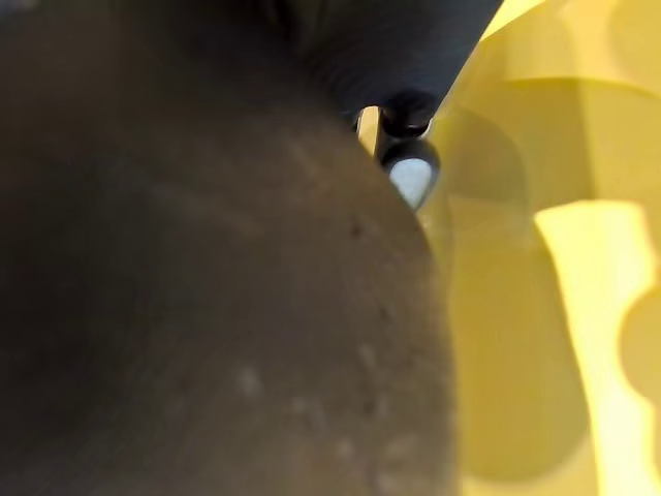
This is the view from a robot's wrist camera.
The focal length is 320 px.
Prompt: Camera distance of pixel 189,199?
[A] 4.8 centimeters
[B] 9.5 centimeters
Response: [A] 4.8 centimeters

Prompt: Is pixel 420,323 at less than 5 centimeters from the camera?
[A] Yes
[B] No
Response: [B] No

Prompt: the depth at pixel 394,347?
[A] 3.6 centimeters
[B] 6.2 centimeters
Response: [B] 6.2 centimeters

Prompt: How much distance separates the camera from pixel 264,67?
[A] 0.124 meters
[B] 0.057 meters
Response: [B] 0.057 meters

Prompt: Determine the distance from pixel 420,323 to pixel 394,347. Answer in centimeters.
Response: 1.1 centimeters

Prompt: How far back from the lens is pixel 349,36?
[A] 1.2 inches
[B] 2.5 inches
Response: [B] 2.5 inches

